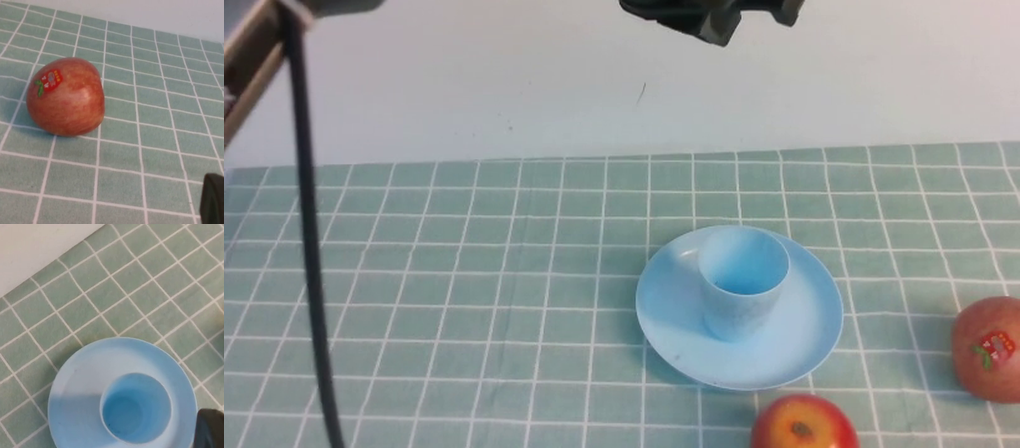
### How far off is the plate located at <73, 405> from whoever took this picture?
Approximately 47.0 cm.

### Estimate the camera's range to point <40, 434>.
Approximately 46.3 cm.

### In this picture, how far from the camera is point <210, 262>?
Approximately 57.9 cm.

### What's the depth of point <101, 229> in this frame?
Approximately 58.1 cm.

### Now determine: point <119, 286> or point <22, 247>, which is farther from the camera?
Point <119, 286>.

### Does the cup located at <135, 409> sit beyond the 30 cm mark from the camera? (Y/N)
Y.

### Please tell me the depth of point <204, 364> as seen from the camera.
Approximately 51.7 cm.

